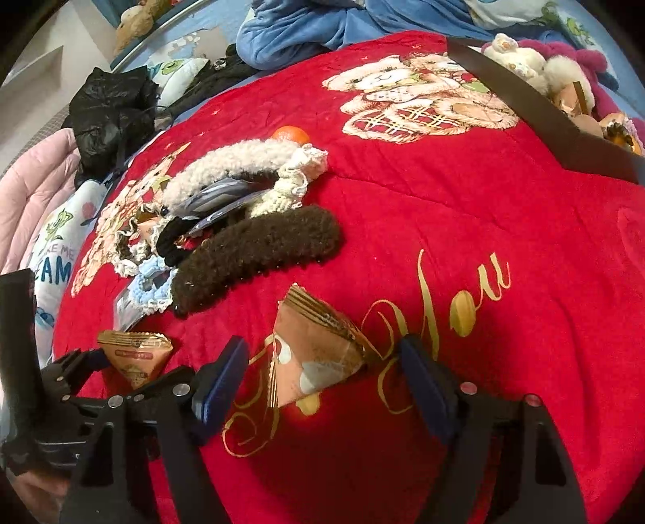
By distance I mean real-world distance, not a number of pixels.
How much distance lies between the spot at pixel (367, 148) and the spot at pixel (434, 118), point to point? 76 mm
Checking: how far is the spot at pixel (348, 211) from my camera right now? 150 mm
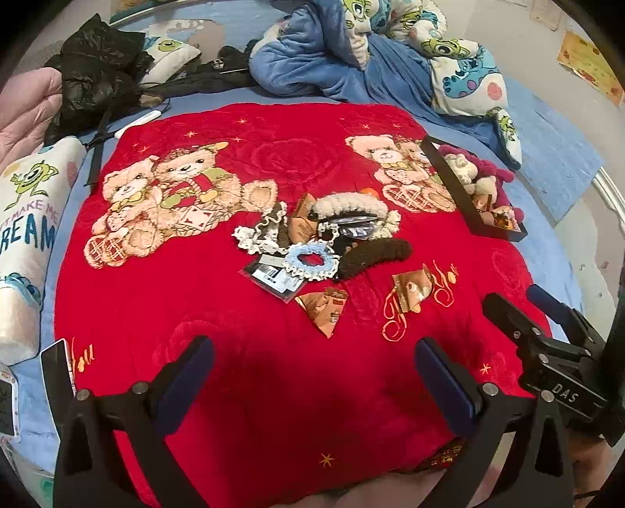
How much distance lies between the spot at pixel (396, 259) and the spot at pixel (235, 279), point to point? 222 mm
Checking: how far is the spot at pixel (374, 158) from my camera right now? 483 mm
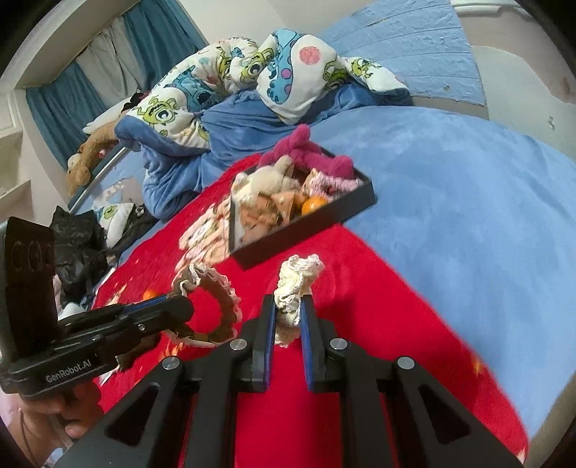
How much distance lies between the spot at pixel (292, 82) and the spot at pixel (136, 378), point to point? 911 mm
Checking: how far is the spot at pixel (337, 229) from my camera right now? 274 mm
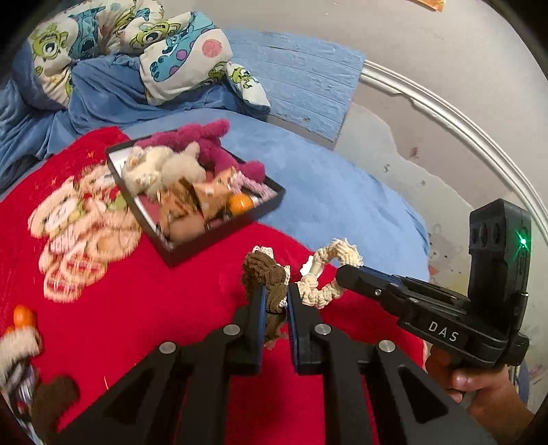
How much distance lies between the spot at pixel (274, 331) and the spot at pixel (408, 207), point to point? 540 mm
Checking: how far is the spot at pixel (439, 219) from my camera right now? 626 mm
